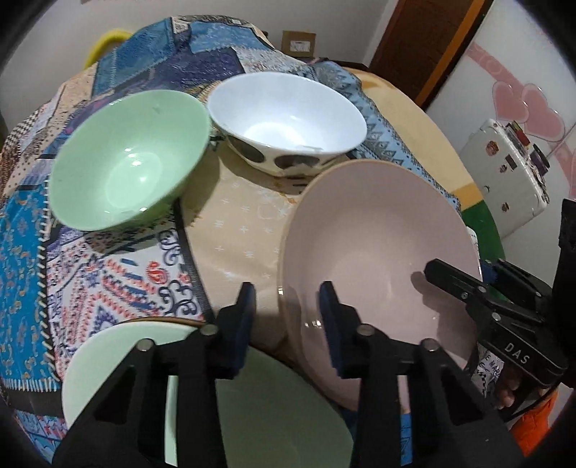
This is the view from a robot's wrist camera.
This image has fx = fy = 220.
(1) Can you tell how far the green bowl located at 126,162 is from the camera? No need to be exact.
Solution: That's 6 in.
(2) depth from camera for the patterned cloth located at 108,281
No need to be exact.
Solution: 4 in.
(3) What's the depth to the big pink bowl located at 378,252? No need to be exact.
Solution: Its depth is about 6 in.
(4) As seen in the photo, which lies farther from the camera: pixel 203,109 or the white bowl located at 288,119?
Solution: I'd go with the white bowl located at 288,119.
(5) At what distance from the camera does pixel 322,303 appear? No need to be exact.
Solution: Pixel 322,303 sits about 4 in away.
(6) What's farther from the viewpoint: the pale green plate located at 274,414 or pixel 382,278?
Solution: Pixel 382,278 lies farther out.
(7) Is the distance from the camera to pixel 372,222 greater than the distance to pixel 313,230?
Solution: yes
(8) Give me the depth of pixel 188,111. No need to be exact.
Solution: Its depth is about 6 in.
